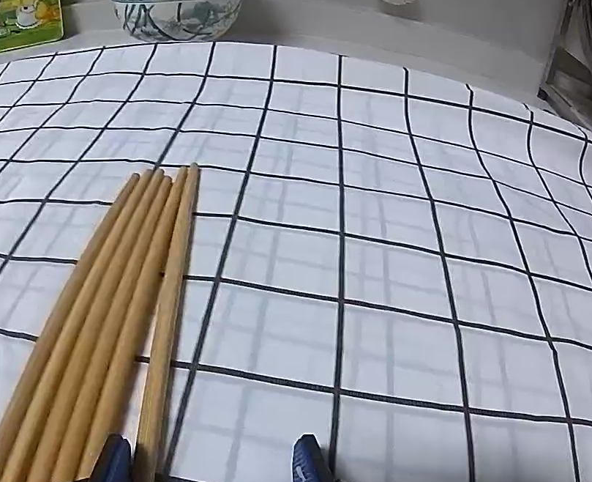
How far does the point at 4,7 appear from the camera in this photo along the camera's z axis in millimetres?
394

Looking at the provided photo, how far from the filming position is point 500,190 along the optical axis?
248mm

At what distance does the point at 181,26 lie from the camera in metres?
0.333

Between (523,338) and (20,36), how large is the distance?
54.3cm

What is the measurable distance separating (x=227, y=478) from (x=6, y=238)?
14.6 cm

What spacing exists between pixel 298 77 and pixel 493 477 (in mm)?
271

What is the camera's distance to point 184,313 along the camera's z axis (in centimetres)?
15.2

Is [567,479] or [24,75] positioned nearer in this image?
[567,479]

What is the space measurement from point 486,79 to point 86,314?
0.464 metres

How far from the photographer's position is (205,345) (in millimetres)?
143

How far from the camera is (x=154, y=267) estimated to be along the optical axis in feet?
0.532

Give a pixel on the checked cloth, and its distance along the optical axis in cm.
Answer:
[429, 286], 17.9 cm

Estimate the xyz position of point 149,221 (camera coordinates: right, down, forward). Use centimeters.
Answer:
(-6.0, -0.9, 18.2)

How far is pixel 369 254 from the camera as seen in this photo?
0.618 feet

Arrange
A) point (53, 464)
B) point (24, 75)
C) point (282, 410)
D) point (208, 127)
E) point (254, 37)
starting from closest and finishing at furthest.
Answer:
point (53, 464) < point (282, 410) < point (208, 127) < point (24, 75) < point (254, 37)

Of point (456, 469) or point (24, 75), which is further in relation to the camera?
point (24, 75)

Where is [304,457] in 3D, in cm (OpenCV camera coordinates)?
(0.3, 5.3, 10.3)

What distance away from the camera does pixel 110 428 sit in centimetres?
11.3
